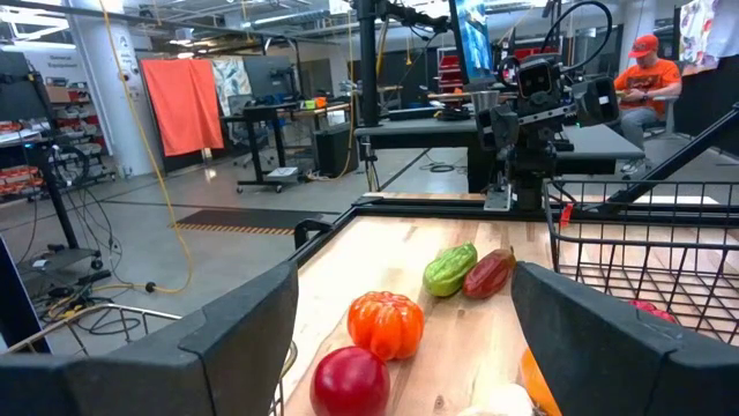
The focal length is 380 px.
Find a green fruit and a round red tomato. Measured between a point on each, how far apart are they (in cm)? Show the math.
Green fruit: pixel (445, 272), depth ≈ 48.7 cm
Round red tomato: pixel (350, 385), depth ≈ 30.1 cm
Gap in the image plane ≈ 12.8 cm
Depth gap = 48.7 − 30.1 = 18.6 cm
Total distance = √(gap in the image plane² + depth gap²) = √(12.8² + 18.6²) = 22.6 cm
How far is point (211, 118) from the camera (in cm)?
573.7
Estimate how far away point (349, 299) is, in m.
0.52
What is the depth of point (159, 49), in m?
5.45
